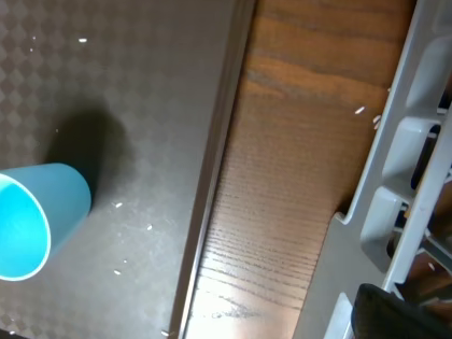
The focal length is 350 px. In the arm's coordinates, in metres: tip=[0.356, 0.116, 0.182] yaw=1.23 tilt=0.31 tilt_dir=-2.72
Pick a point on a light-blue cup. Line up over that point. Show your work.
Light-blue cup: pixel (19, 206)
Spot straight below the gripper: (228, 182)
Offset right in the picture ≈ -0.170 m
Offset up in the picture ≈ -0.021 m
Picture right, in the arm's axes = (cos(yaw), sin(yaw)) = (cos(1.23), sin(1.23)) = (0.334, 0.942)
Picture up, in the arm's axes = (-sin(yaw), cos(yaw)) = (-0.942, 0.334)
Move = offset right * picture right + offset up * picture up = -0.170 * (0.334, 0.942) + (-0.021) * (-0.942, 0.334) = (-0.037, -0.167) m
Goal = tip + move = (0.356, 0.116) + (-0.037, -0.167) = (0.319, -0.051) m
Length of the move = sqrt((-0.037)^2 + (-0.167)^2) = 0.171 m
Lined up before moving (within 0.02 m)? 0.171 >= 0.02, so no
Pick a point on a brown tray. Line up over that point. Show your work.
Brown tray: pixel (86, 82)
Spot straight below the gripper: (228, 182)
Offset right in the picture ≈ -0.117 m
Offset up in the picture ≈ 0.079 m
Picture right, in the arm's axes = (cos(yaw), sin(yaw)) = (cos(1.23), sin(1.23)) = (0.334, 0.942)
Picture up, in the arm's axes = (-sin(yaw), cos(yaw)) = (-0.942, 0.334)
Move = offset right * picture right + offset up * picture up = -0.117 * (0.334, 0.942) + 0.079 * (-0.942, 0.334) = (-0.113, -0.084) m
Goal = tip + move = (0.356, 0.116) + (-0.113, -0.084) = (0.243, 0.032) m
Length of the move = sqrt((-0.113)^2 + (-0.084)^2) = 0.141 m
Lined up before moving (within 0.02 m)? 0.141 >= 0.02, so no
